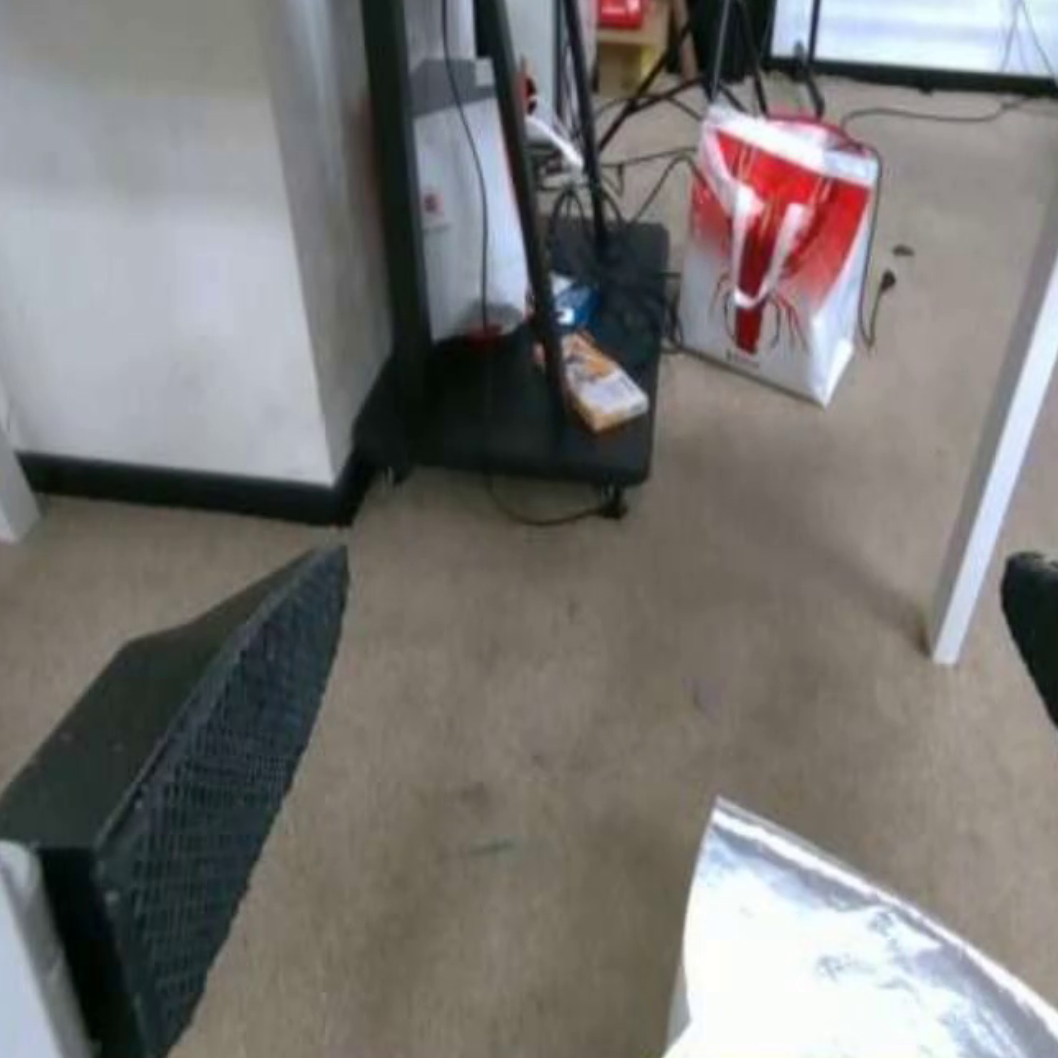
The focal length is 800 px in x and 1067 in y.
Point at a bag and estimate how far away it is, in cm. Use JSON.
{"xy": [784, 189], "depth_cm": 123.7}
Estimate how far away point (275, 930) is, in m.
0.722
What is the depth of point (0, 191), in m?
0.913
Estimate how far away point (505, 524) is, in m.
1.107
